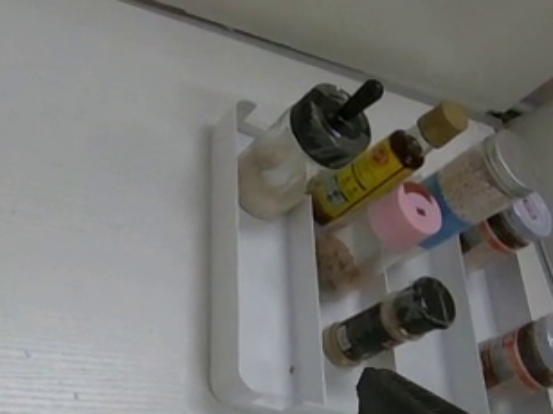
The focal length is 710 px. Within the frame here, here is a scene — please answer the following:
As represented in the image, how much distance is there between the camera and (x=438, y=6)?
2.607 feet

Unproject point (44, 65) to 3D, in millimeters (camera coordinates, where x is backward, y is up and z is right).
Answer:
(-544, 109, -180)

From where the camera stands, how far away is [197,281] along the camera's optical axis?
0.535m

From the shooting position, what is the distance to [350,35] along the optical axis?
799 mm

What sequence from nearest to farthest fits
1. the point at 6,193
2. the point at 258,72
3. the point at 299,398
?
the point at 6,193
the point at 299,398
the point at 258,72

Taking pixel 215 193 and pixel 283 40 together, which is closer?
pixel 215 193

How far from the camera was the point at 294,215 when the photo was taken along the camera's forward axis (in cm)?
61.5

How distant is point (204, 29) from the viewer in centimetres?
69.1

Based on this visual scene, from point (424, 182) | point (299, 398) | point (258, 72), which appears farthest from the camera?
point (258, 72)

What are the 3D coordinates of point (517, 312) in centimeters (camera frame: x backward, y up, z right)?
(-73.2, -10.7, 23.8)

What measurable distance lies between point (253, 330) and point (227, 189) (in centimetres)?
11.3

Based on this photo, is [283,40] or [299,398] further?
[283,40]

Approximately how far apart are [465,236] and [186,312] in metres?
0.323

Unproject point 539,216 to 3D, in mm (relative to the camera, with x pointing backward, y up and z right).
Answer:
(-703, -12, 243)

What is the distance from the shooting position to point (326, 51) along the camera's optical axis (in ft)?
2.664

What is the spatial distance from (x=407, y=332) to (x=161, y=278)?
18.5cm

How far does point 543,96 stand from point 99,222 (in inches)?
27.75

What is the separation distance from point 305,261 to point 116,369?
195 millimetres

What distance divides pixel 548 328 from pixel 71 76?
1.485ft

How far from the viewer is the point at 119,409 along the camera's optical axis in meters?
0.441

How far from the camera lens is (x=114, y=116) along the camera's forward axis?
0.565 m

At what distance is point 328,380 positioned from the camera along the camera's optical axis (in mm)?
564

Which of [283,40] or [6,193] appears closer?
[6,193]
